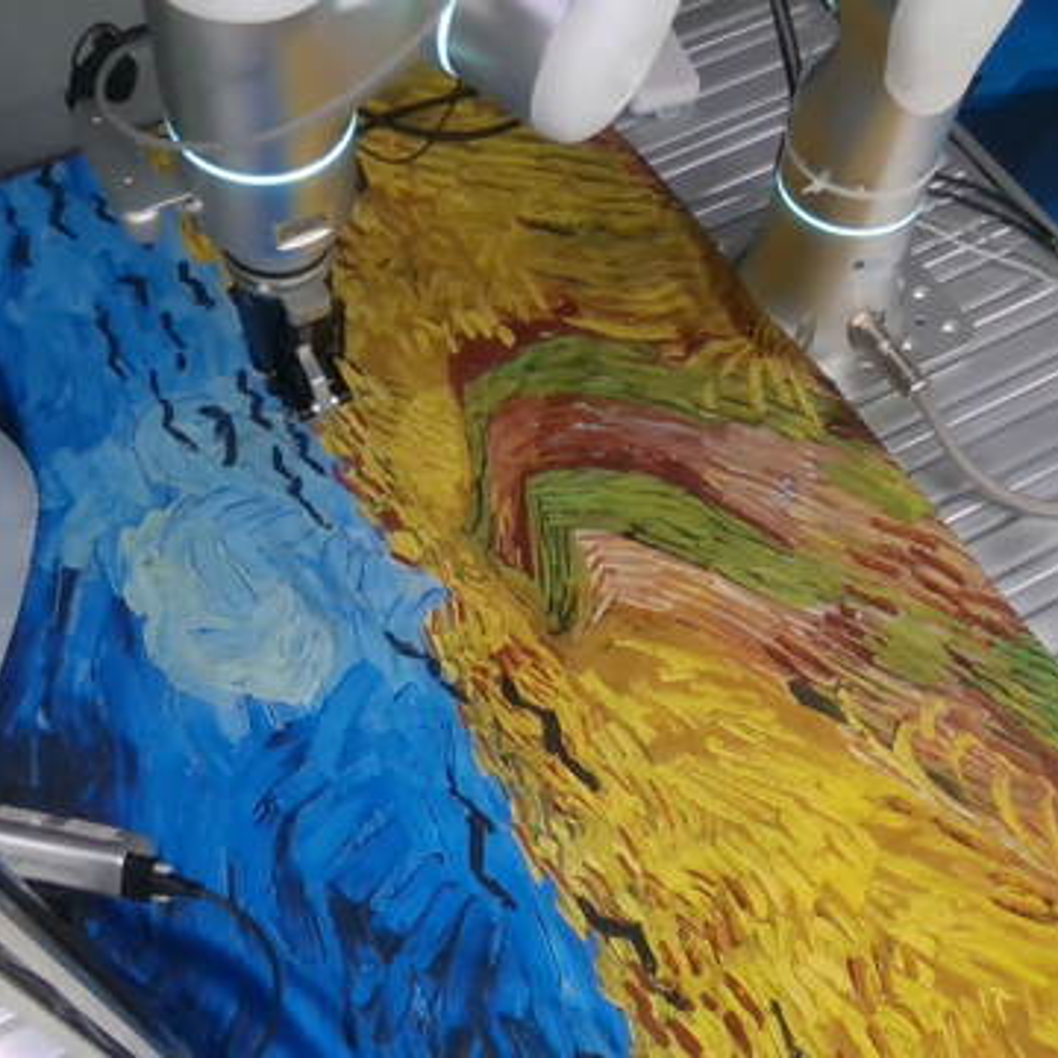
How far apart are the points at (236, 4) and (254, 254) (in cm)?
18.4
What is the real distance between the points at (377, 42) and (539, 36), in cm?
8.0
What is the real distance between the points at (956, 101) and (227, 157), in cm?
58.9
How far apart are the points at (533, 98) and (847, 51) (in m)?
0.411
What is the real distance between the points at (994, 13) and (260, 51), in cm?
56.3
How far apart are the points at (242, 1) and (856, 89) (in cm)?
55.3
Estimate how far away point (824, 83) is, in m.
1.021
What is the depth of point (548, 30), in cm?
64.8
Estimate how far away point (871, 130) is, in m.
1.012
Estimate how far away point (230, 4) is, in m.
0.594
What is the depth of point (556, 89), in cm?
65.9
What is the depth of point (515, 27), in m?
0.654
